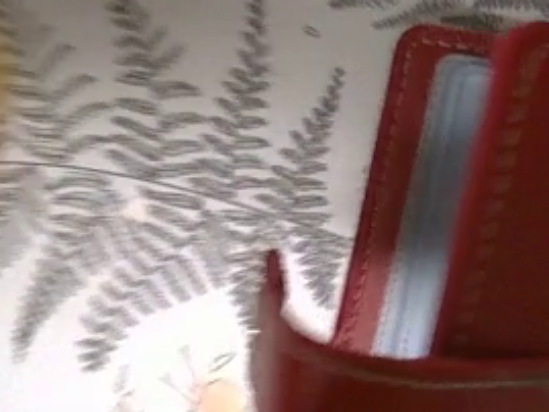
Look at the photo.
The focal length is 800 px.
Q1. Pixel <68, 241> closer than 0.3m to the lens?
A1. Yes.

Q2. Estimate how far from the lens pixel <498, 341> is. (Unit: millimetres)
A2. Pixel <498, 341> sits about 107mm away.

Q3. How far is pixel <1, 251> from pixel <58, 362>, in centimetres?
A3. Around 3.2cm.

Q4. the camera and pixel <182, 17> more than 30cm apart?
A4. No.

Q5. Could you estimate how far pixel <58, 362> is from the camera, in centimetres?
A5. About 19.8cm.

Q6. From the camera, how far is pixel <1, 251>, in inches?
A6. Maybe 8.0in.

